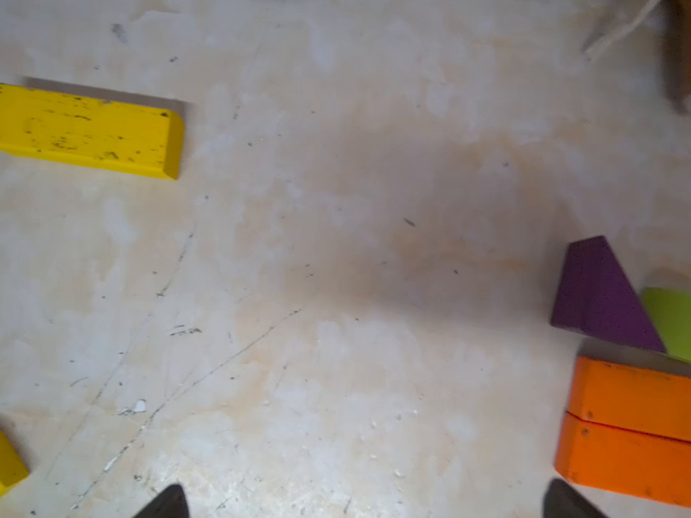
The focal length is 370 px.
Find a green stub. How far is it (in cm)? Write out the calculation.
Position in the image: (681, 313)
Opposite edges: (666, 350), (683, 292)
Apparent size = √((683 − 666)² + (350 − 292)²) = 60 px
Real size ≈ 2.9 cm
Distance = focal length × real size / apparent size = 370 × 2.9 / 60 = 17.9 cm
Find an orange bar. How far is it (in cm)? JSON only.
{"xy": [619, 395], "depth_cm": 18.8}
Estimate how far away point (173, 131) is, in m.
0.191
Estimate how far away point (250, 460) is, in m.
0.199
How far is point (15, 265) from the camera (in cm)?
19.9
